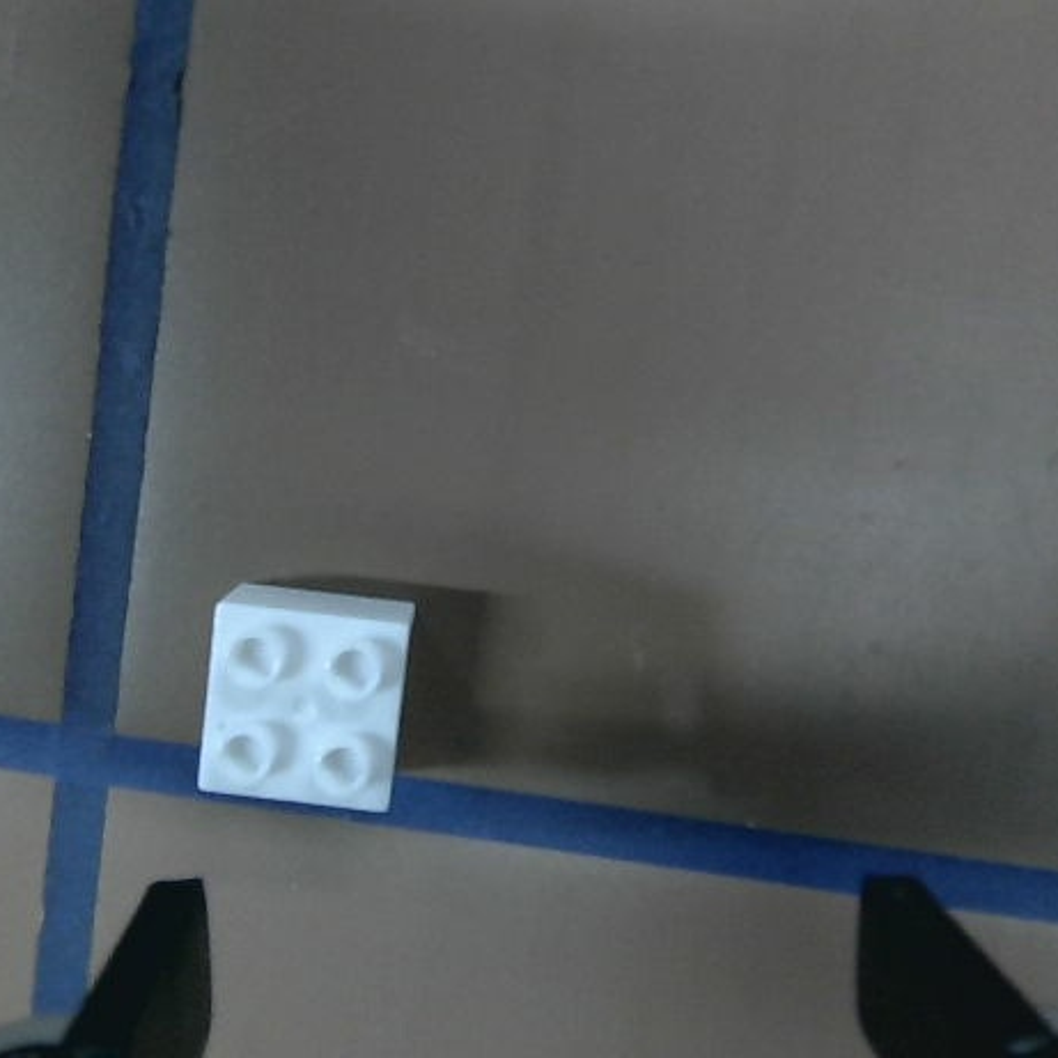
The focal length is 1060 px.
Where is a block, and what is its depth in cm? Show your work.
Location: (304, 691)
Endpoints: (292, 799), (316, 594)
Apparent size = √((316 − 292)² + (799 − 594)²) = 206 px
True size ≈ 3.5 cm
Distance = focal length × true size / apparent size = 1060 × 3.5 / 206 = 18.0 cm
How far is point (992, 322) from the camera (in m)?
0.19
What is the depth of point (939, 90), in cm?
18.2
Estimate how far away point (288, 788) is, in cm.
17.7
